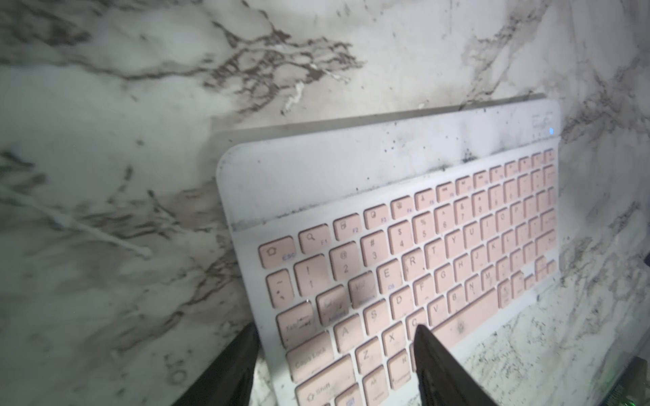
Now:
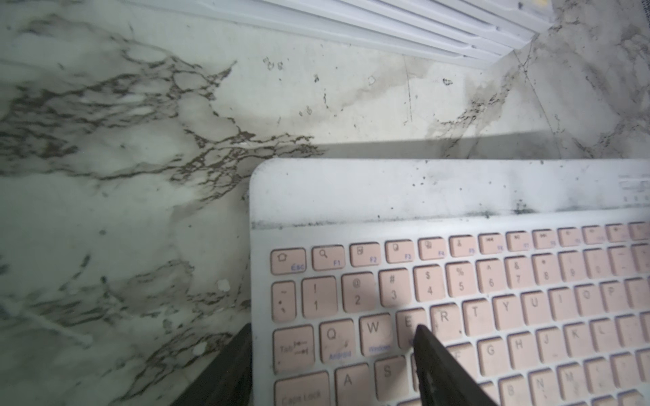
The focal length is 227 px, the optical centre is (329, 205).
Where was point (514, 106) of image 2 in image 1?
[549, 27]
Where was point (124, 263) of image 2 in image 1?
[169, 177]
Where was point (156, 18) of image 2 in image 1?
out of view
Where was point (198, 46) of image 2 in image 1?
out of view
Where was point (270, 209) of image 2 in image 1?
moved
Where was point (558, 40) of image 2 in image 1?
out of view
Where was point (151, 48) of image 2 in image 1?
out of view
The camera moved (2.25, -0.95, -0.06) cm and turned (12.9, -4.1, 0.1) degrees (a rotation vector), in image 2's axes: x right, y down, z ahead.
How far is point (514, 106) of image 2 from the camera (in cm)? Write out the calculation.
Match in image 1: (549, 27)
Lens distortion: small, but non-square pixels can throw off triangulation
Depth by eye: about 14.6 cm
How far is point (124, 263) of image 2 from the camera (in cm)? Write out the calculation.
Match in image 1: (169, 177)
Lens distortion: small
With the camera's turn undone = (169, 177) rotated by (-12.9, 4.1, -0.1) degrees = (192, 229)
Parallax in x = 192 - 124 = 68 px
Pixels from centre = 192 - 329 = -137 px
Depth = (focal length * move right - pixels from centre * move ahead) / parallax = (227 * 2.25 - (-137) * (-0.06)) / 68 = (510.75 - 8.22) / 68 = 502.53 / 68 = 7.4 cm
